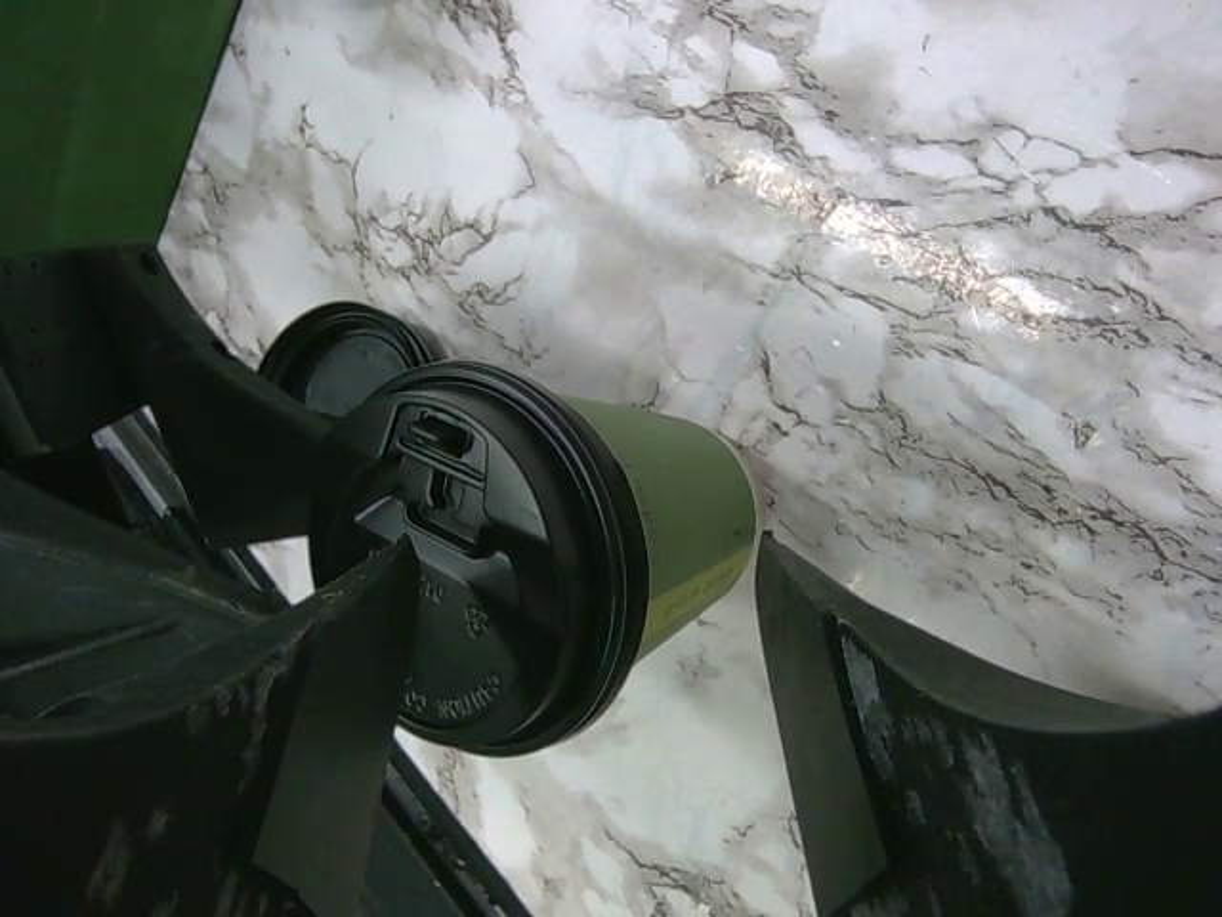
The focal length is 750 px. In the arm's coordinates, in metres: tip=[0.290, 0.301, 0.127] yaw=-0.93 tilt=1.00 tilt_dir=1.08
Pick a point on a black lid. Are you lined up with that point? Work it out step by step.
Black lid: at (510, 497)
Where the gripper would land, going straight down: (585, 561)
Offset right in the image ~ -0.010 m
Offset up in the image ~ 0.013 m
Image right, in the arm's axes = (cos(yaw), sin(yaw)) = (cos(-0.93), sin(-0.93)) = (0.598, -0.802)
Image up, in the arm's axes = (-sin(yaw), cos(yaw)) = (0.802, 0.598)
Move = offset right * image right + offset up * image up = -0.010 * (0.598, -0.802) + 0.013 * (0.802, 0.598) = (0.004, 0.016) m
Target = tip + move = (0.290, 0.301) + (0.004, 0.016) = (0.294, 0.317) m
Distance to move = sqrt(0.004**2 + 0.016**2) = 0.016 m
Lined up (within 0.02 m)? 0.016 < 0.02, so yes
